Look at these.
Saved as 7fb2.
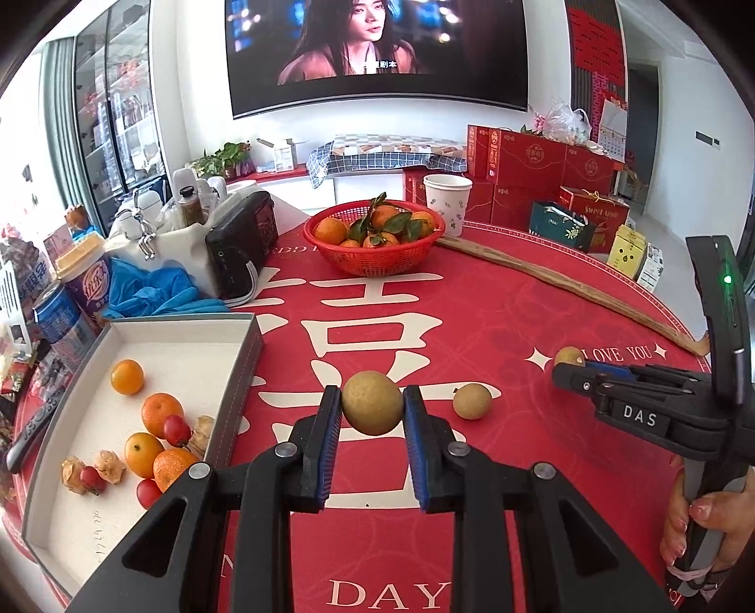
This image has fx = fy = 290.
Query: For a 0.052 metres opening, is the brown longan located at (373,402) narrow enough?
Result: Yep
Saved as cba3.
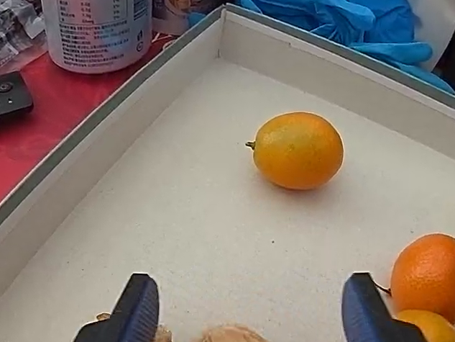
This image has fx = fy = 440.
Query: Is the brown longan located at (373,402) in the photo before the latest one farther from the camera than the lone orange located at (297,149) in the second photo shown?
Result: Nope
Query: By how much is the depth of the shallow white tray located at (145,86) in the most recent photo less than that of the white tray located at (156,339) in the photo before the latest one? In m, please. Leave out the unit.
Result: 0.065
